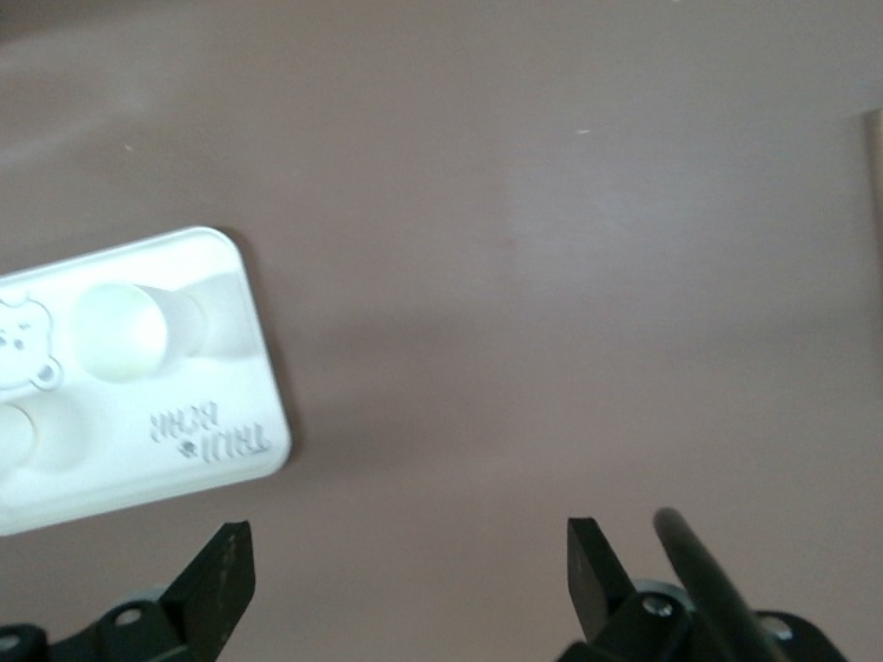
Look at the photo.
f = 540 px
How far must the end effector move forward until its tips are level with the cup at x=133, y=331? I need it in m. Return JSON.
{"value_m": 0.257}
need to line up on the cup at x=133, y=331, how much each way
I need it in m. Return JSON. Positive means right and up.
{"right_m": -0.230, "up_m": 0.032}
